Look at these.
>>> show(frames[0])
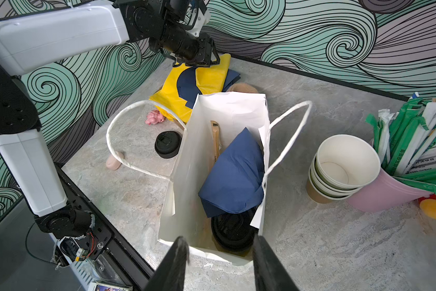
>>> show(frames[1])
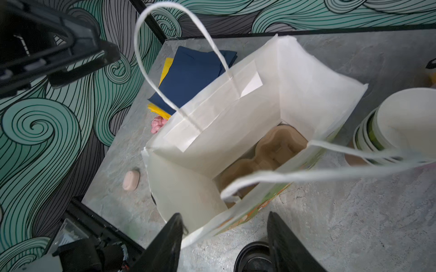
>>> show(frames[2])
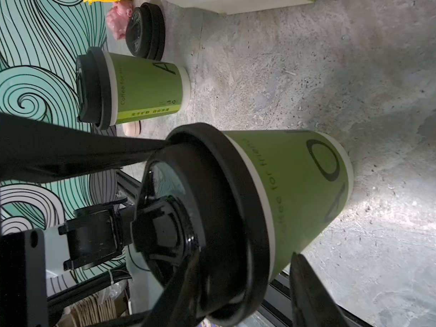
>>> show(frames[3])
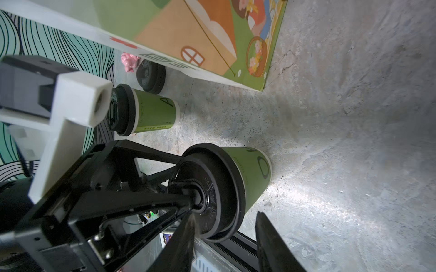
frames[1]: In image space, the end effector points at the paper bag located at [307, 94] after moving up.
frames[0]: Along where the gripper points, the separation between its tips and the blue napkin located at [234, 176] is 16.3 centimetres.
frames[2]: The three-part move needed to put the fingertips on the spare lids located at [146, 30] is 14.4 centimetres left, 5.0 centimetres up and 32.6 centimetres forward.
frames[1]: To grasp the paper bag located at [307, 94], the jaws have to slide right.
